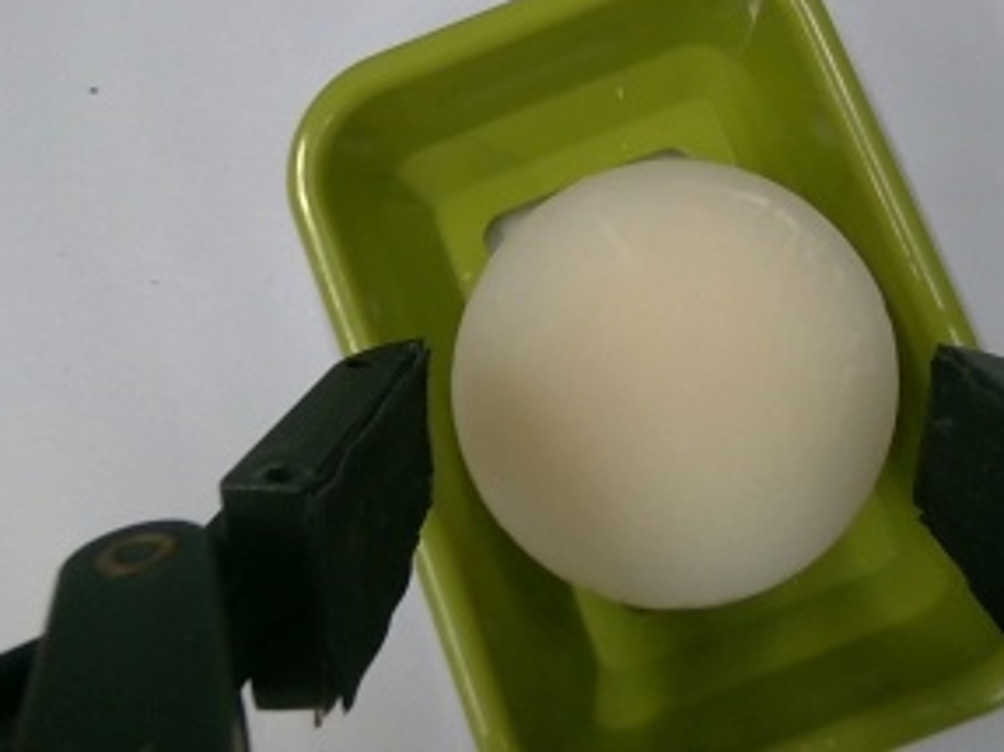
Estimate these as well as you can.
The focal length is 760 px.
1. The cream ball sits toward which compass direction, east or west, if this photo was taken with the camera level and looking south?
West
2. Were the cream ball exchanged with an item placed at the very middle of the picture, in which direction, left or right, would the cream ball be carried?
Left
3. If you stood in front of the camera, facing it, which way, right or left, would you turn your head to look straight at the green soap dish at x=669, y=54?
Left
